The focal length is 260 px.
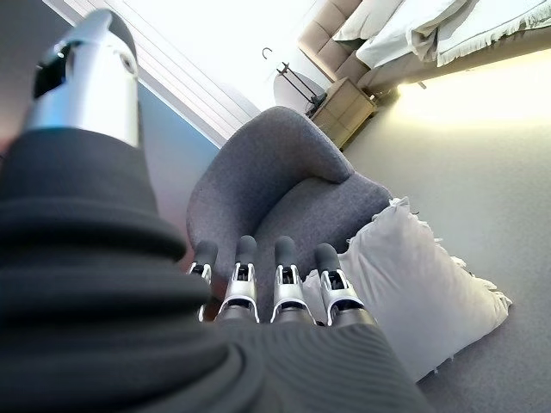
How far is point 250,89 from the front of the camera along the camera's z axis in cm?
223.7

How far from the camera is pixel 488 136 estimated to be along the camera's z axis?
957 millimetres

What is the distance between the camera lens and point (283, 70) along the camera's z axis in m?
2.141

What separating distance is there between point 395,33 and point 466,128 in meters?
0.863

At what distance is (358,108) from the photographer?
190.7 centimetres

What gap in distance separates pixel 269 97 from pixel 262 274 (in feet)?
6.094

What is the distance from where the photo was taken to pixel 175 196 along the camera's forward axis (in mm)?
1418

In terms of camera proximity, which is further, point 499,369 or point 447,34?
point 447,34

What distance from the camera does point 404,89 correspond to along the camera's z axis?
176.6 centimetres

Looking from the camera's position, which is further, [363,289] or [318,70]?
[318,70]

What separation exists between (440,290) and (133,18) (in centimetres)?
253.6

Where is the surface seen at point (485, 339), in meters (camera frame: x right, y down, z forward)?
(0.553, 0.305, 0.592)

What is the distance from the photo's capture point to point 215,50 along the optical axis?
2.103m

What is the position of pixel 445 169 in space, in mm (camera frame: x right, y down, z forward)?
(792, -169, 1038)

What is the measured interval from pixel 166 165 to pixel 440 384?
1364 mm

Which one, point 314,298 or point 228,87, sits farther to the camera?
point 228,87

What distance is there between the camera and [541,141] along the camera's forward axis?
2.520ft

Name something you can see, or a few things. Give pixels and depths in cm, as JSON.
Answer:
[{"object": "cushion", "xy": [422, 301], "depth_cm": 57.7}]
